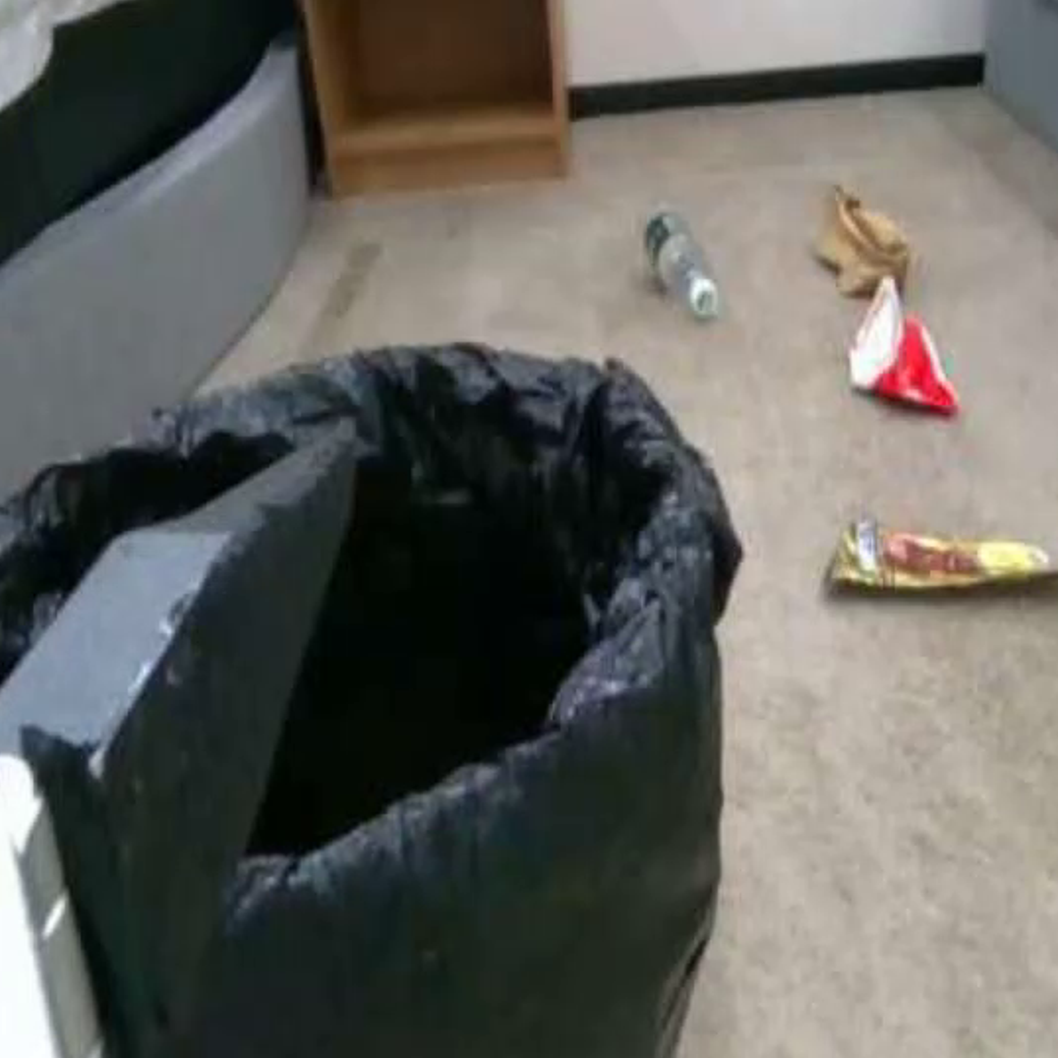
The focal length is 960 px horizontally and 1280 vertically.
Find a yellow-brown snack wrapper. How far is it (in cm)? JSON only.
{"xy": [940, 557], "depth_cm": 77.6}
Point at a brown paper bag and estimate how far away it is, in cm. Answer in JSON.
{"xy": [862, 240], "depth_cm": 120.0}
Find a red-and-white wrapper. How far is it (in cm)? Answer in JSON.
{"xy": [899, 358], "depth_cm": 101.2}
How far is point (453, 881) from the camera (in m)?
0.236
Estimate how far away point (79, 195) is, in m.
0.950
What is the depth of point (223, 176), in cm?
115.1
